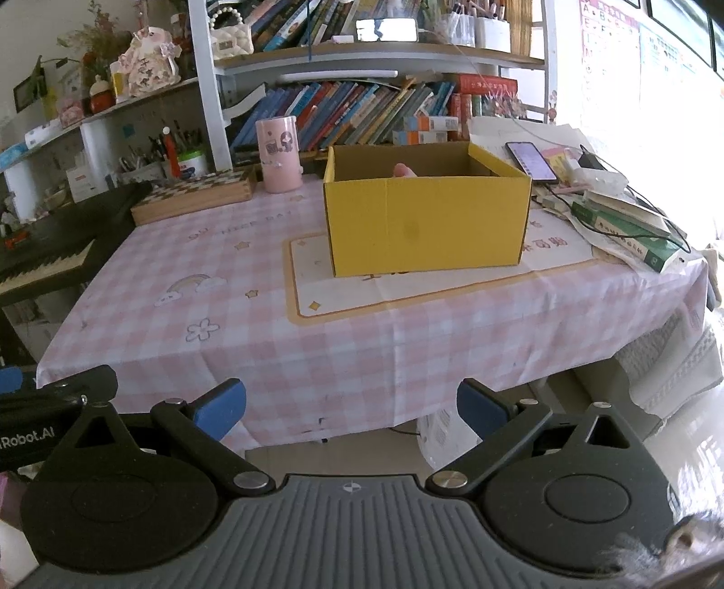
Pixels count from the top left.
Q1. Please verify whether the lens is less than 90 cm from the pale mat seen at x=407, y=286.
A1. yes

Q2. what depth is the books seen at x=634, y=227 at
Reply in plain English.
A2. 40.7 cm or so.

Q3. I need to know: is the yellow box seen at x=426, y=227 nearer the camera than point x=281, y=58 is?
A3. yes

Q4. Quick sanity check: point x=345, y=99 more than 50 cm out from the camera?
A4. yes

